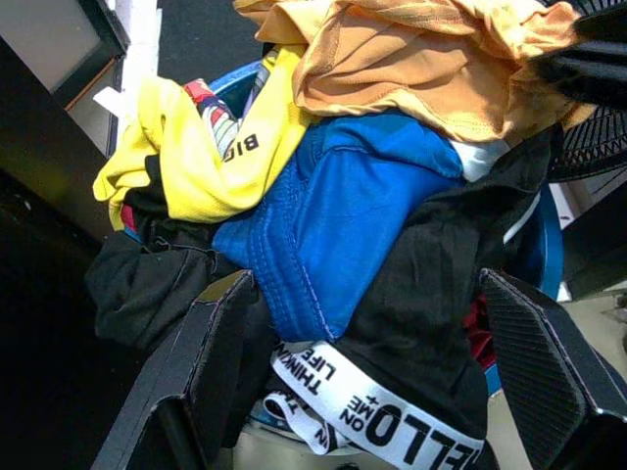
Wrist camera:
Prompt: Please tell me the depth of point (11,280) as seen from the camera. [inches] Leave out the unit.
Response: 9.5

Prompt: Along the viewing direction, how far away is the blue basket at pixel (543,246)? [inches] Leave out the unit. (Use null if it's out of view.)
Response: 11.0

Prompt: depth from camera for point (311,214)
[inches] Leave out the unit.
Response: 9.3

